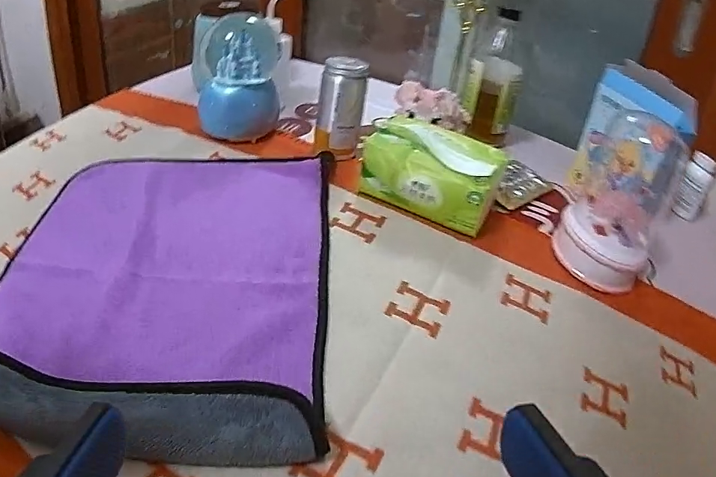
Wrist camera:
A caption banner slides in from one edge of the photo. From which edge, top or bottom, must it come to cover the pink dome ornament at column 611, row 224 before the can at column 341, row 104?
bottom
A speaker who always confuses left and right asks for 'the left one' of the can at column 341, row 104 and the pink dome ornament at column 611, row 224 in this picture. Which do they actually want, the pink dome ornament at column 611, row 224 or the can at column 341, row 104?
the pink dome ornament
Within the frame, could more equal-width items be lined up side by side to the right of the book box at column 631, row 86 than to its left?
no
If this photo were flipped left to right, would the can at column 341, row 104 appear to the right or left of the pink dome ornament at column 611, row 224?
right
If the photo is trimmed a little at a time from the top, which of the can at column 341, row 104 or the pink dome ornament at column 611, row 224 gets cut off first?
the can
